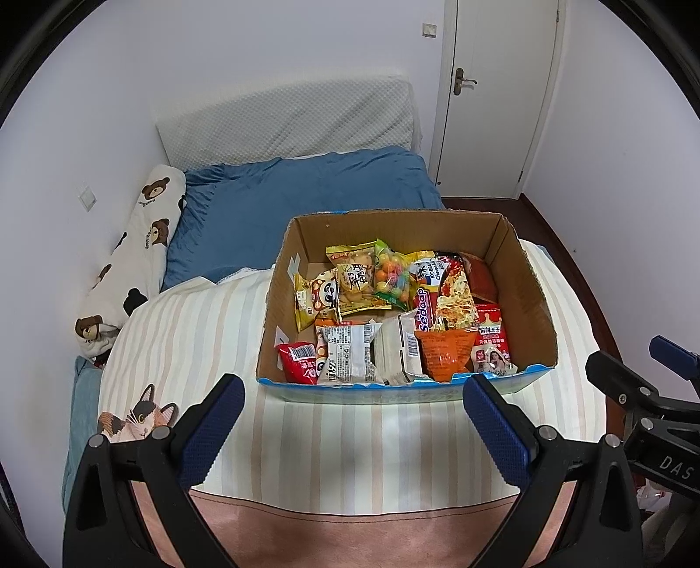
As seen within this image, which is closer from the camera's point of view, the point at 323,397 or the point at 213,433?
the point at 213,433

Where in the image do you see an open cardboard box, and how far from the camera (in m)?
(525, 288), 0.290 m

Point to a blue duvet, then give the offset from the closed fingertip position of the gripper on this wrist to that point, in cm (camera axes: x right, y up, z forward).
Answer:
(302, 201), offset (-20.4, 43.3, 91.0)

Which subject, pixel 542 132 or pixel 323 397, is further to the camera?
pixel 542 132

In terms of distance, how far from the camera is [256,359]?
33.8cm

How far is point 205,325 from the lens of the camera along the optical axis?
358mm

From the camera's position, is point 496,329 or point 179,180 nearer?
point 496,329

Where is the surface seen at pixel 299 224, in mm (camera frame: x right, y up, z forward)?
(-75, 105, 368)

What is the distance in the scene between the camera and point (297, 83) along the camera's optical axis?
0.90 meters

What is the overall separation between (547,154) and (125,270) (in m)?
2.39

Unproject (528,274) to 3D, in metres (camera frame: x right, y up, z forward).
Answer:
(0.220, 0.030, 0.283)

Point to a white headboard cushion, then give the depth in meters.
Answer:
(288, 122), 1.063 meters

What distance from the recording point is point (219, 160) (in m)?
1.16

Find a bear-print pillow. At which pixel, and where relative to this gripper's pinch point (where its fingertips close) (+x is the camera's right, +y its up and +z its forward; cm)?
[135, 258], offset (-82.3, 18.8, 64.0)

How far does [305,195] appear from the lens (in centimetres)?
106.4

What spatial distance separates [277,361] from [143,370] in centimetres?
25.0

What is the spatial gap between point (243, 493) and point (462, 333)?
0.34 m

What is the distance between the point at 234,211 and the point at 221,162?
43.6cm

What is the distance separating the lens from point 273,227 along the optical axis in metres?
0.96

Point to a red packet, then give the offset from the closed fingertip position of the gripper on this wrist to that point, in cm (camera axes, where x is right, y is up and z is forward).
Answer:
(299, 356), offset (-5.7, -3.0, 15.9)

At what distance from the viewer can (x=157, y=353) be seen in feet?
1.09

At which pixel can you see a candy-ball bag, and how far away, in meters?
[391, 273], 0.355 meters

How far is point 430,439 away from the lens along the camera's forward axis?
278 mm
